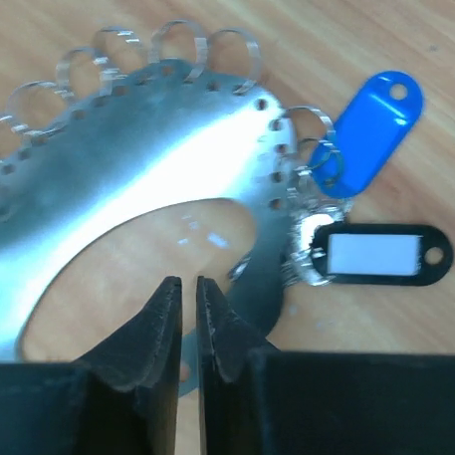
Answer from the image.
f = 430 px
For alignment with the blue tag, is a left correction of the hand required?
[a] No
[b] Yes
Answer: a
Along the approach direction, how far is the blue tag past the fingertips?
[a] 1.8 in
[b] 3.2 in
Answer: a
